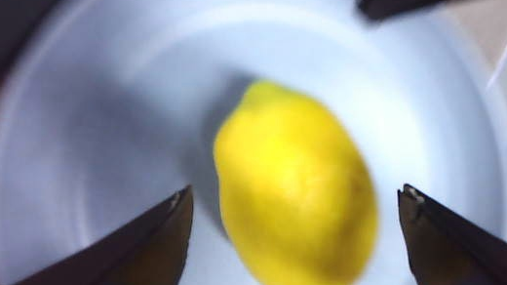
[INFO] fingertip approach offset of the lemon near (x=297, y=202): 0.023 metres
